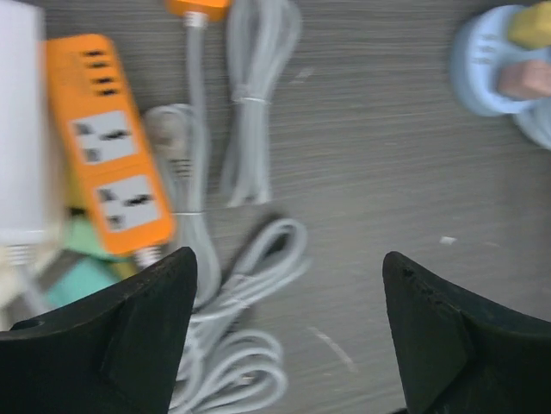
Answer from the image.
If the orange power strip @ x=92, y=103 and the yellow plug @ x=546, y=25 are sorted by x with reverse=False, which ends up last, the orange power strip or the yellow plug?
the yellow plug
If the yellow plug and the orange power strip swapped places, would the yellow plug end up farther right in the picture?
no
